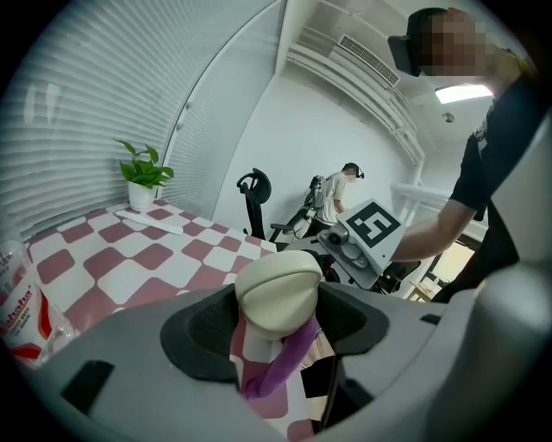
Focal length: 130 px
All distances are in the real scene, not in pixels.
straight-line distance point <181, 266> to point <319, 115>:
88 in.
point <278, 268> depth from viewpoint:
3 in.
3D distance between point <213, 137> and point <278, 268>:
44 in.
point <319, 115> camera distance:
61 in.
point <251, 284> depth:
3 in.
true distance point <300, 188> to point <346, 241>:
68 in.
